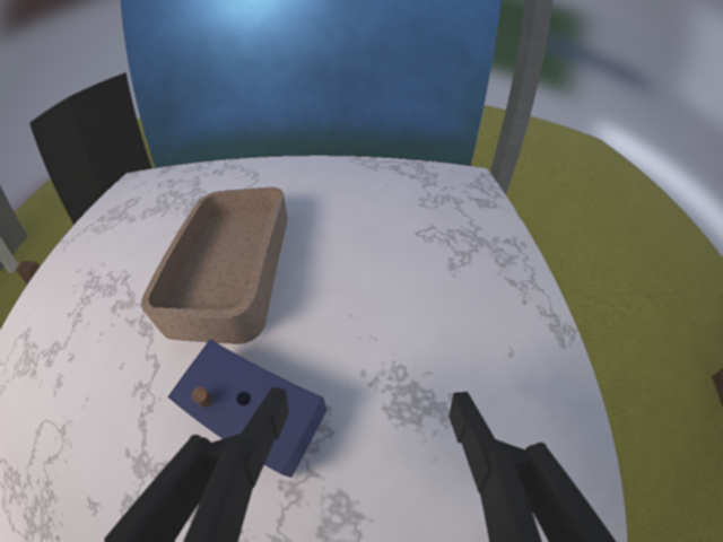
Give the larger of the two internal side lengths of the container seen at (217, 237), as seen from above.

approx. 16.3 cm

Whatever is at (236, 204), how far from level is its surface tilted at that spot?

approx. 90 deg

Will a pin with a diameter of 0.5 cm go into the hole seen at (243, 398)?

yes

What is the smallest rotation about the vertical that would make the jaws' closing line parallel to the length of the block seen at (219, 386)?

approx. 20 deg

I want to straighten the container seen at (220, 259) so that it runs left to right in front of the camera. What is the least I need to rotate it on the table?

approx. 87 deg

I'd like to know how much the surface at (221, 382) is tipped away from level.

approx. 0 deg

